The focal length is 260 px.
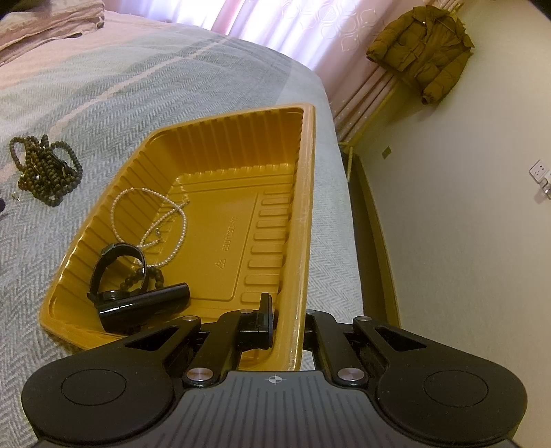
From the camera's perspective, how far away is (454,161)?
1.08 m

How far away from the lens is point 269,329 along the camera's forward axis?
92 mm

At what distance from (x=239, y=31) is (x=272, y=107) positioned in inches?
62.65

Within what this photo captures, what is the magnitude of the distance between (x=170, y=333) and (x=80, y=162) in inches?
13.28

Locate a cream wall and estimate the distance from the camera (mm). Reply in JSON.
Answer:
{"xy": [464, 206], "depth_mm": 972}

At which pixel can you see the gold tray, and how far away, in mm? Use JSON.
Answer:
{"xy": [306, 192], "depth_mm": 153}

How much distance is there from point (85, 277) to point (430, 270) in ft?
4.25

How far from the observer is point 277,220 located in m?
0.23

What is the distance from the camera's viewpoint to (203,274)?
21.0 cm

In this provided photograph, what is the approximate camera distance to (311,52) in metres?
1.38

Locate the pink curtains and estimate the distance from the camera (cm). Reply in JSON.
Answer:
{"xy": [303, 31], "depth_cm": 126.1}

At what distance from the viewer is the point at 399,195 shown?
4.817 feet

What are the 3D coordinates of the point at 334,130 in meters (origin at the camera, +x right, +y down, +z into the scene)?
(0.170, -0.322, 0.695)

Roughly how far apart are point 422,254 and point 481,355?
62.2 centimetres

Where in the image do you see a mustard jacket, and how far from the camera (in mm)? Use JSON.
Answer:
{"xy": [423, 51], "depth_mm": 1074}

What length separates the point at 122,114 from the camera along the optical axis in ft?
1.12

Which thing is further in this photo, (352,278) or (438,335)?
(438,335)

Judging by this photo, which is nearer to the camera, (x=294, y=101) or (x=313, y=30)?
(x=294, y=101)

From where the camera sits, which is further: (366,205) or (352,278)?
(366,205)

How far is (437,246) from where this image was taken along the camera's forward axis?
1090mm

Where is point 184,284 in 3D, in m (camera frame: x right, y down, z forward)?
(-0.073, 0.036, 0.192)
